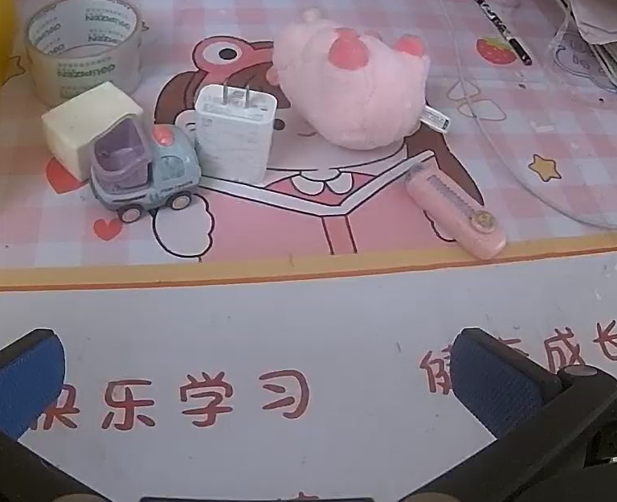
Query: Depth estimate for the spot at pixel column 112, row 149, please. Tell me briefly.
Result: I'd estimate 31.1 centimetres.
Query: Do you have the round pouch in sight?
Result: no
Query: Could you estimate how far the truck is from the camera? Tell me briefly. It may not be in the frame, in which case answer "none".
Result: Close to 31.4 centimetres.
